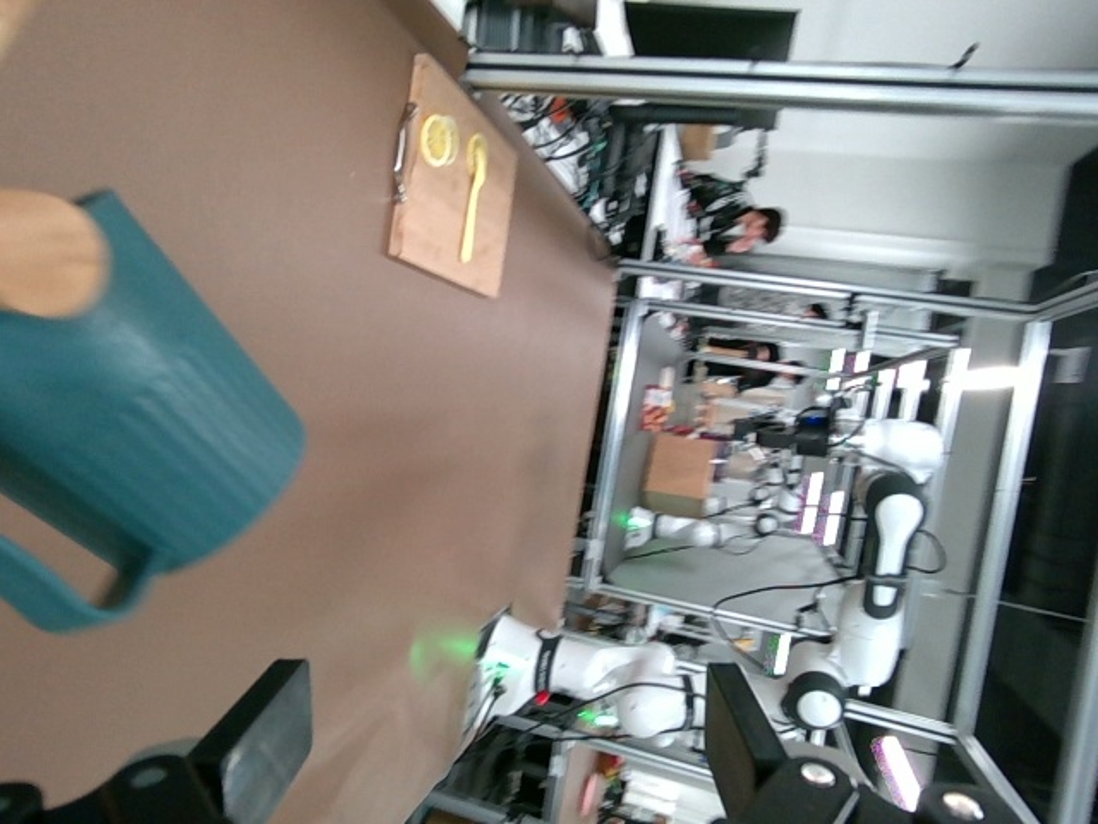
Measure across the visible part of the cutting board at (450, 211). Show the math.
Physical size ≈ 24.4 cm
Edges: (443, 277), (464, 91)
Size in the image = √((464 − 443)² + (277 − 91)²) = 187 px
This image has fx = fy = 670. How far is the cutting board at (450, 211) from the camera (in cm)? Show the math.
Depth = focal length × physical size / size in the image = 670 × 24.4 / 187 = 87.4 cm
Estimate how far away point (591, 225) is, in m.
1.650
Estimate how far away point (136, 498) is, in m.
0.159
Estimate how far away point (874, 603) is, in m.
1.112
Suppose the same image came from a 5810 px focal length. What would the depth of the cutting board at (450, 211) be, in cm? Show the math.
Depth = focal length × physical size / size in the image = 5810 × 24.4 / 187 = 758.1 cm
